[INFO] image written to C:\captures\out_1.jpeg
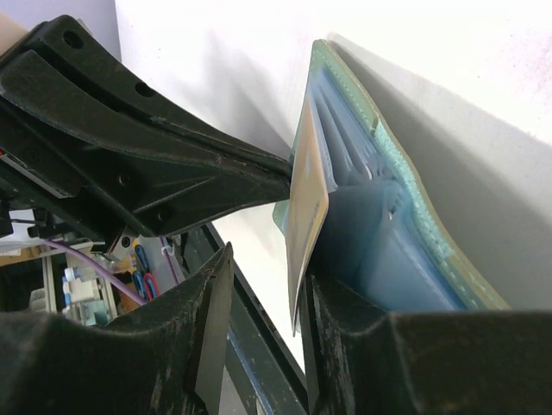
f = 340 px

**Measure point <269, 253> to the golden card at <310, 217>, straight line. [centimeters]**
10.4 cm

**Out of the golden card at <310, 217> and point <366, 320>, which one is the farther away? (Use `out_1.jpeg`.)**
the golden card at <310, 217>

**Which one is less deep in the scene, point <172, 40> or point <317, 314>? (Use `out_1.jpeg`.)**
point <317, 314>

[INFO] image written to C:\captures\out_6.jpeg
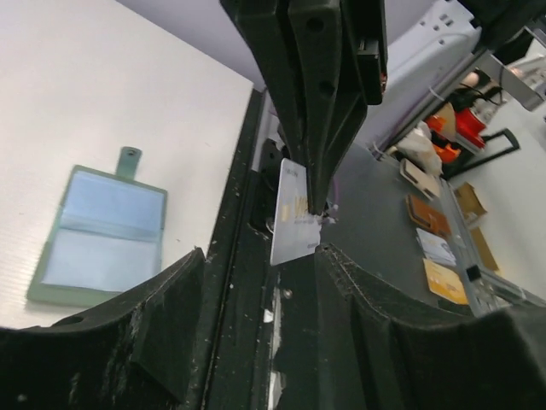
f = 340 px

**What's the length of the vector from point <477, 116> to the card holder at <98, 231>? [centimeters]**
140.5 cm

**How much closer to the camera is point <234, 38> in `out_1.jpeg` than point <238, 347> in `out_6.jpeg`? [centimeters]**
14.6 cm

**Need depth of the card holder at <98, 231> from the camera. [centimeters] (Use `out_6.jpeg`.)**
32.9 cm

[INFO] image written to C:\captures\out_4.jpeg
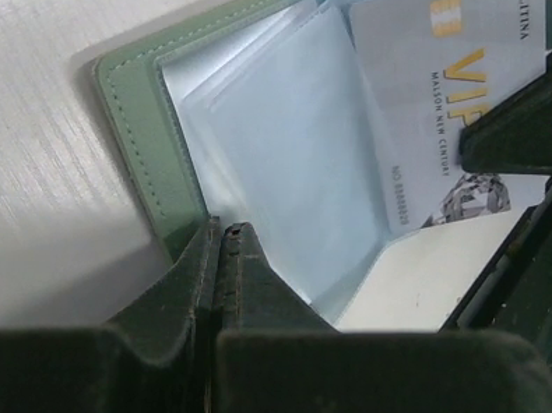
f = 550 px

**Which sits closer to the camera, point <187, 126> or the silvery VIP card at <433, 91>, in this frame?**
point <187, 126>

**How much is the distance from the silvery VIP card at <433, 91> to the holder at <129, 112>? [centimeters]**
9.5 cm

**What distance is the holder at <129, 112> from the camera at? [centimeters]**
12.9 cm

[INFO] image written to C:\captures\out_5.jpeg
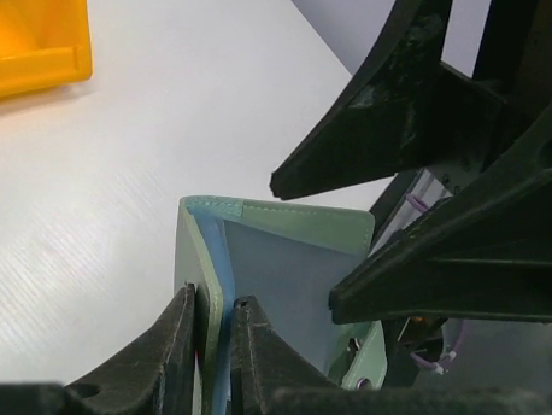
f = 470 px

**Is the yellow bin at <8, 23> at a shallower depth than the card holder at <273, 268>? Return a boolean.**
false

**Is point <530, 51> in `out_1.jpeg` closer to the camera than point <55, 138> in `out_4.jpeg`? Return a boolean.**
true

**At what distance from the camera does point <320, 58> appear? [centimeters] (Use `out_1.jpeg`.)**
12.6 cm

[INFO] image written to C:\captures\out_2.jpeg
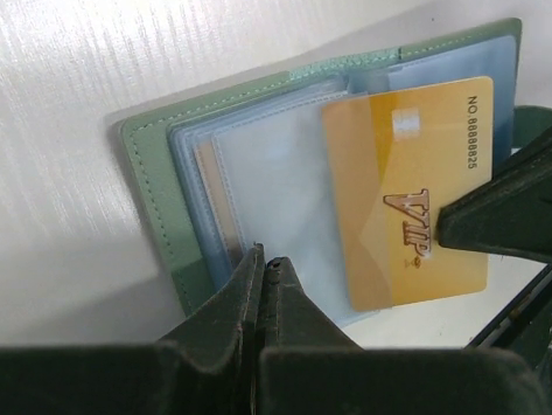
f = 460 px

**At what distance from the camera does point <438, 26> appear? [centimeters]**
20.7 cm

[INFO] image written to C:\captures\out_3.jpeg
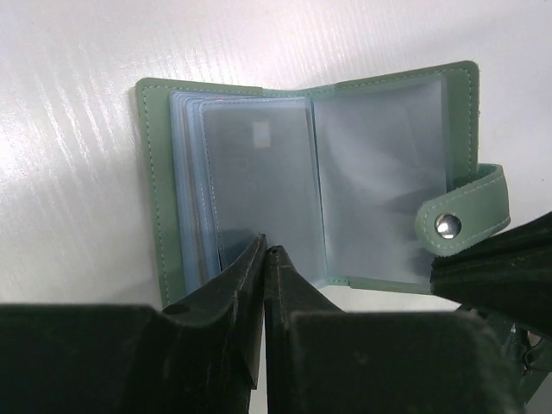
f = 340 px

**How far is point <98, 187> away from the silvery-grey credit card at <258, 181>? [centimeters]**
6.6 cm

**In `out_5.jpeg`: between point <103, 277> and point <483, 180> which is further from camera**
point <103, 277>

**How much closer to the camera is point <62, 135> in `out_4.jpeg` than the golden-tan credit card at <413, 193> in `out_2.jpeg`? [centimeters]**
3.2 cm

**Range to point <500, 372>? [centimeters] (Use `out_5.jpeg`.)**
62.9 cm

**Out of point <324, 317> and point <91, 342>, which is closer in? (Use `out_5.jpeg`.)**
point <324, 317>

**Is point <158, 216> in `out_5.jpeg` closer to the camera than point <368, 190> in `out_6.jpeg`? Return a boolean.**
true

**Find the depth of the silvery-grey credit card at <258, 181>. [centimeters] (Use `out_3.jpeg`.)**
15.4 cm

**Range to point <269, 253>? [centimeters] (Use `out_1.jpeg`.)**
22.0 cm

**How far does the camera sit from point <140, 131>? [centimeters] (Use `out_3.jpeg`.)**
13.7 cm

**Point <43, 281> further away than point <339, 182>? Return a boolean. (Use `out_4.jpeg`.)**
false

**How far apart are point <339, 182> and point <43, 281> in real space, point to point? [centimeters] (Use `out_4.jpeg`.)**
9.4 cm

